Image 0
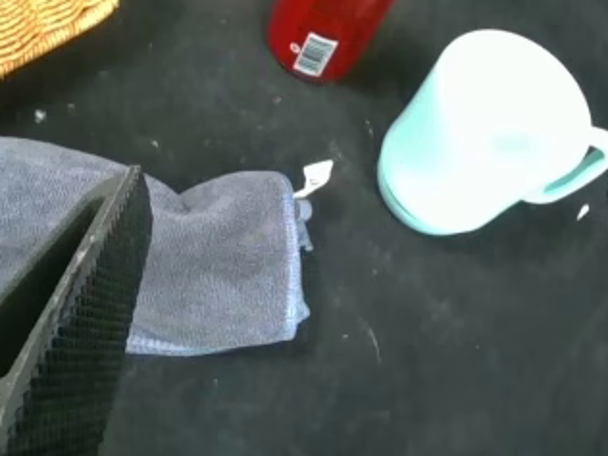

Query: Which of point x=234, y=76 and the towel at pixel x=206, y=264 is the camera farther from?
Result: point x=234, y=76
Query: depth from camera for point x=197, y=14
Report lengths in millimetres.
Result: 354 millimetres
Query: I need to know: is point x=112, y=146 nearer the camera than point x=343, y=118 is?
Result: yes
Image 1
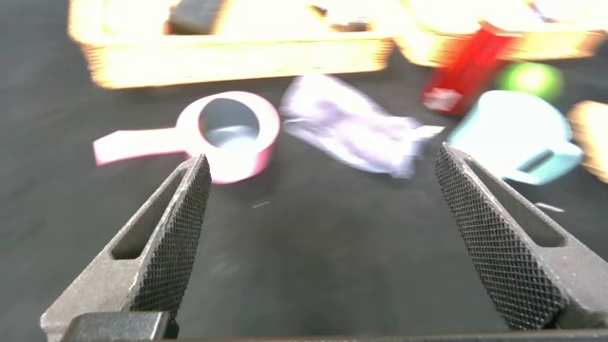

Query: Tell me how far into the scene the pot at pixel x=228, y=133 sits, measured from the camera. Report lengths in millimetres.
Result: 371 millimetres
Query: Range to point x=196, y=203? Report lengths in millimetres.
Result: 109 millimetres
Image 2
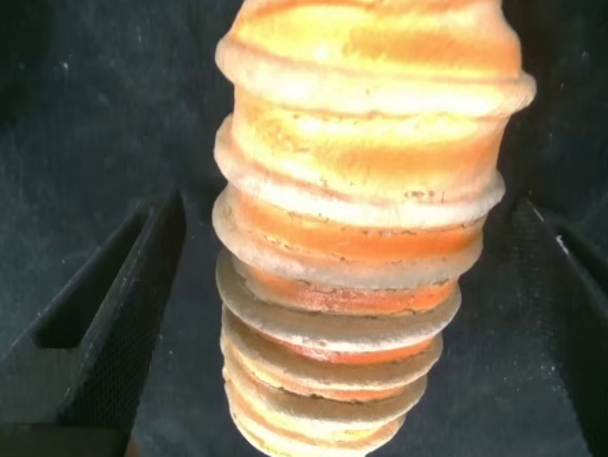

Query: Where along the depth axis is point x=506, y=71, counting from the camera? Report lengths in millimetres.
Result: 76 millimetres
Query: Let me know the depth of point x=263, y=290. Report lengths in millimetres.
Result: 102 millimetres
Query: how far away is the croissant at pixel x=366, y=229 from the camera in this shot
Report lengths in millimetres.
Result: 83 millimetres
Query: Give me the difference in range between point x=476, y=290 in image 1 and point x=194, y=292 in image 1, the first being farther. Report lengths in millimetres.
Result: 46 millimetres
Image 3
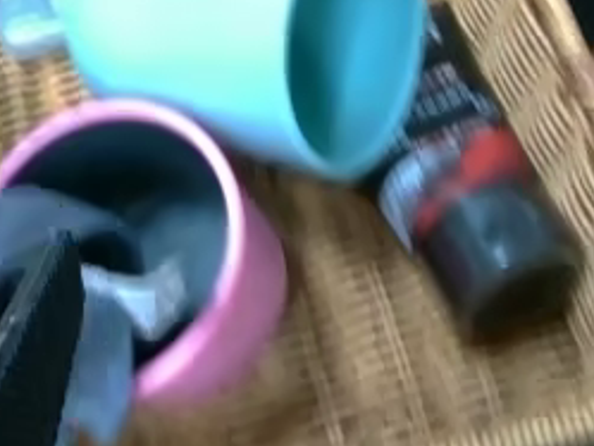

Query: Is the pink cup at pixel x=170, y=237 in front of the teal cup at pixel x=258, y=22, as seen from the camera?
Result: no
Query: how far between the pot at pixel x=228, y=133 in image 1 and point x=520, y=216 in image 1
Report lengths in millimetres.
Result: 325 millimetres
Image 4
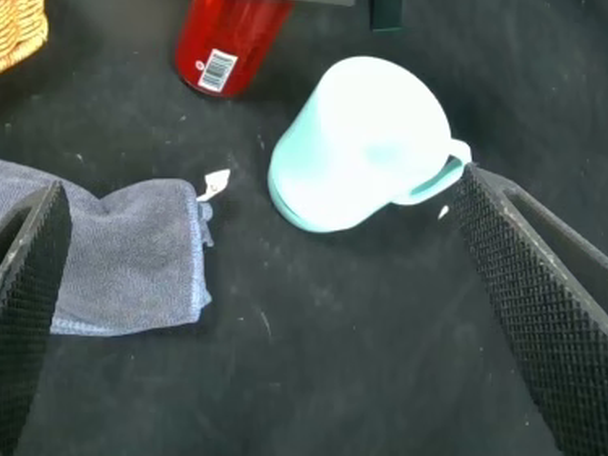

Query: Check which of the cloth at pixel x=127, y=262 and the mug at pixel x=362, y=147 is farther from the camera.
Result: the mug
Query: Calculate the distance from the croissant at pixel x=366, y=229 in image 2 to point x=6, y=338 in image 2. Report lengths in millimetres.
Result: 168 millimetres
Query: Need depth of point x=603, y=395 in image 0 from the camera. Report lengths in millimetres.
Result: 338 millimetres
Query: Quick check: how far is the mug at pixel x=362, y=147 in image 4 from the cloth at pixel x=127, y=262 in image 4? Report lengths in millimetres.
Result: 135 millimetres
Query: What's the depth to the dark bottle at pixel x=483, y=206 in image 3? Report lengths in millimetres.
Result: 232 millimetres
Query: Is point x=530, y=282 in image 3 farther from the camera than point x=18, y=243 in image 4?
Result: yes
